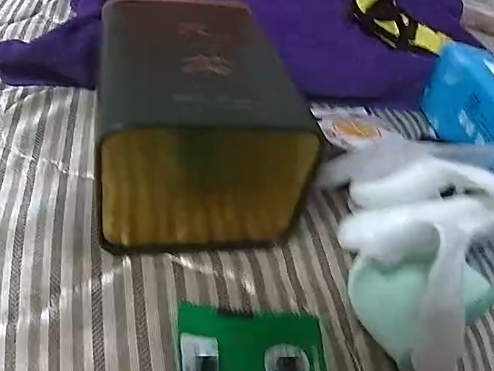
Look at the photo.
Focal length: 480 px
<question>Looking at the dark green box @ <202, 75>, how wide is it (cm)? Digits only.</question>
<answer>7.4</answer>
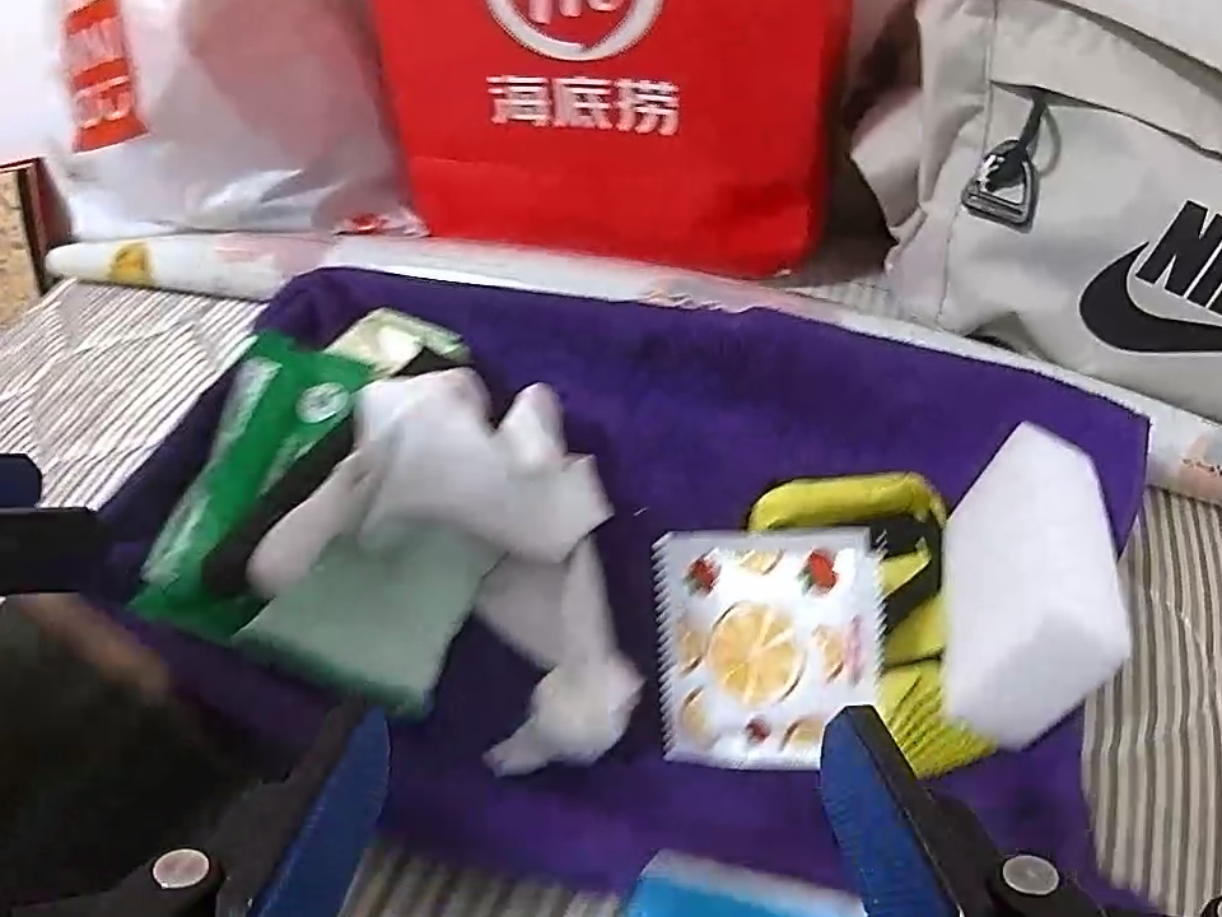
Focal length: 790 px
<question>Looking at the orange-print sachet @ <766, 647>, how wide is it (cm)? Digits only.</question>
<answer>6.3</answer>
